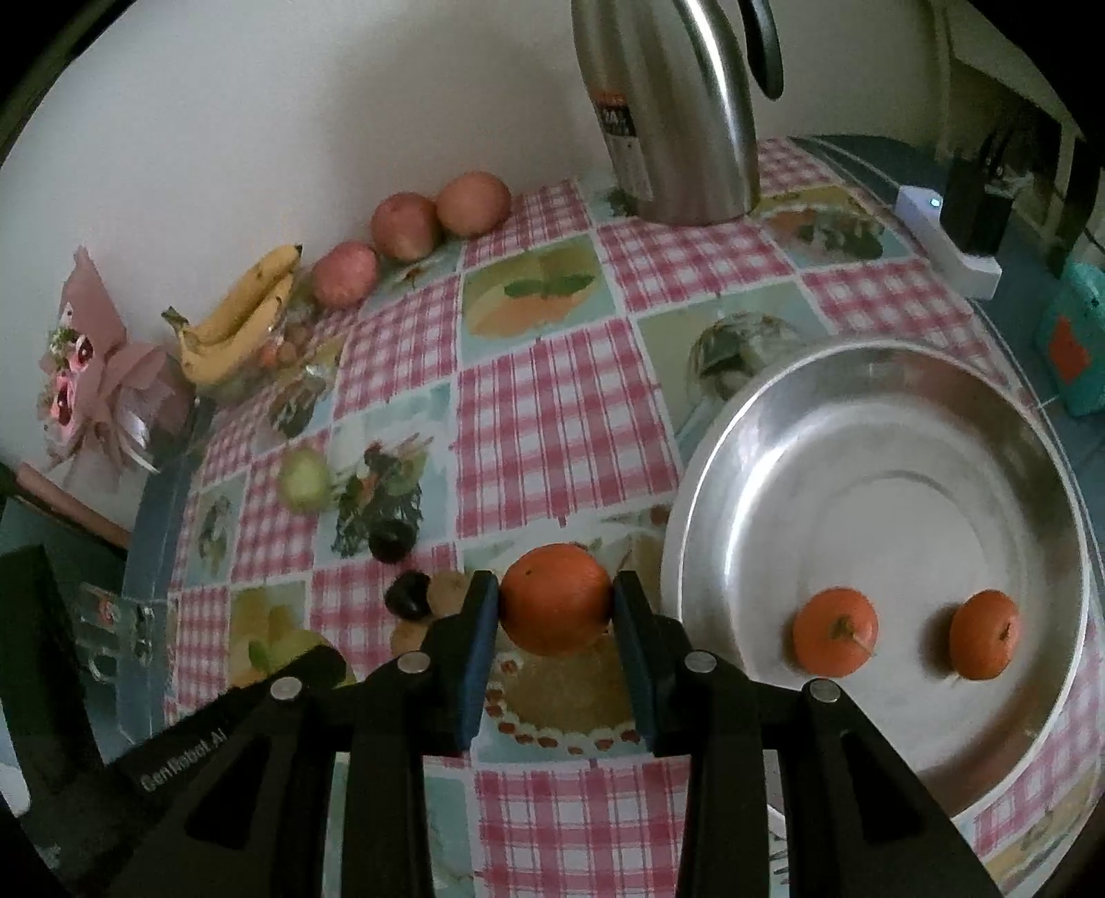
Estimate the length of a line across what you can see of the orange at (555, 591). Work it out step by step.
True size ≈ 3.4 cm
Opposite edges: (555, 543), (555, 654)
Apparent size = 654 - 543 = 111 px
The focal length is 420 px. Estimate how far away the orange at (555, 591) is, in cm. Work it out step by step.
Distance = focal length × true size / apparent size = 420 × 3.4 / 111 = 12.9 cm
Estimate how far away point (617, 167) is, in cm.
28.0
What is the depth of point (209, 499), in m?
0.361
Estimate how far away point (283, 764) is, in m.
0.046
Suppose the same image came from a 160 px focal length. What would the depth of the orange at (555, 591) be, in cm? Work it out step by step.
Distance = focal length × true size / apparent size = 160 × 3.4 / 111 = 4.9 cm
